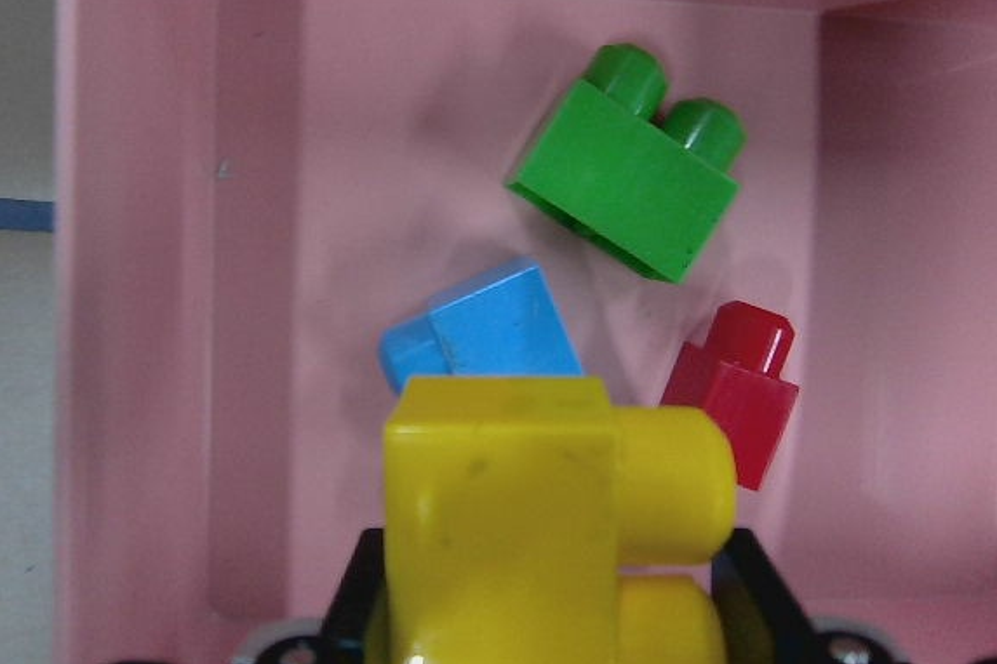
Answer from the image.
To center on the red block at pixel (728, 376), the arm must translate right.
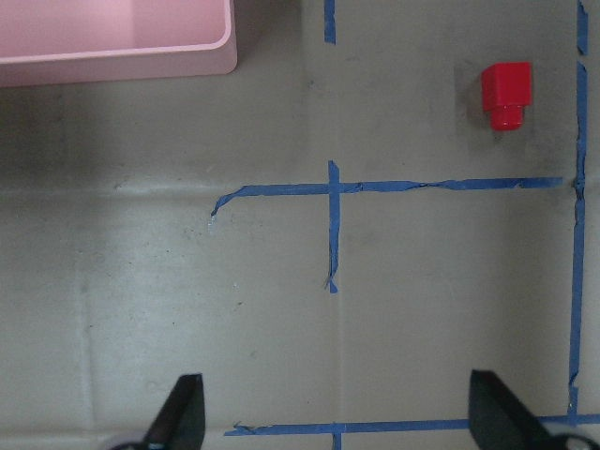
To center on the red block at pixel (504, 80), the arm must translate right.
